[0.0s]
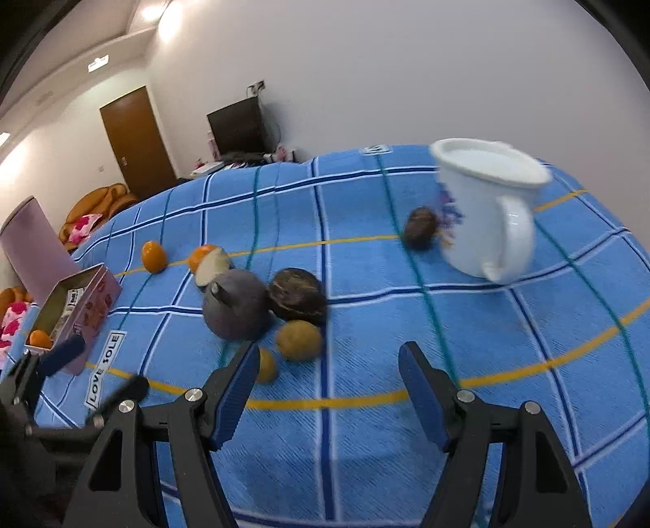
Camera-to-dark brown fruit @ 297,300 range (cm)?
16.2 cm.

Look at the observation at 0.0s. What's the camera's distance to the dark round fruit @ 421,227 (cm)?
20.4 cm.

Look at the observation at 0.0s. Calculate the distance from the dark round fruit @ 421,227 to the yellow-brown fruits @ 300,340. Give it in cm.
14.0 cm.

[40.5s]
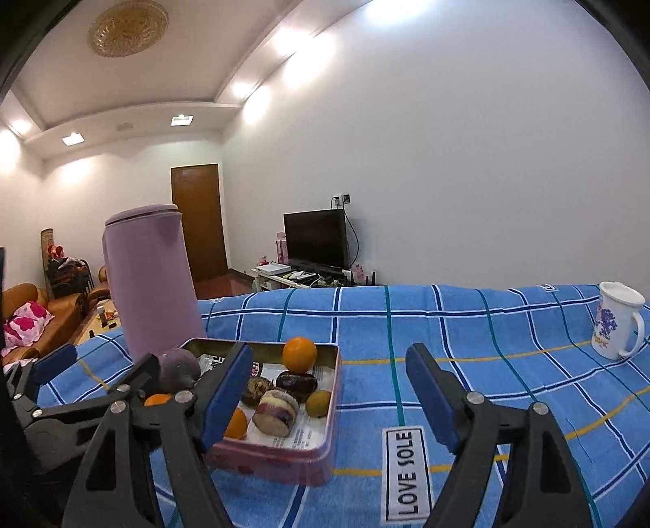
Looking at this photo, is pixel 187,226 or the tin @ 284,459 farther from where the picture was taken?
Pixel 187,226.

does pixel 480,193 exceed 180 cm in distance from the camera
No.

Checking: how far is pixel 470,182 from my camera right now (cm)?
111.9 cm.

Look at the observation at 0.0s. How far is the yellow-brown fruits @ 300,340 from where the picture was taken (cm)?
14.8 cm.

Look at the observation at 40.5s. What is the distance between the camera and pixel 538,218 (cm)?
87.2 cm.

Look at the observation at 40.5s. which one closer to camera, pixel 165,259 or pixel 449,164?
Pixel 165,259.

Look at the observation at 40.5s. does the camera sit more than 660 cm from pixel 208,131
No.

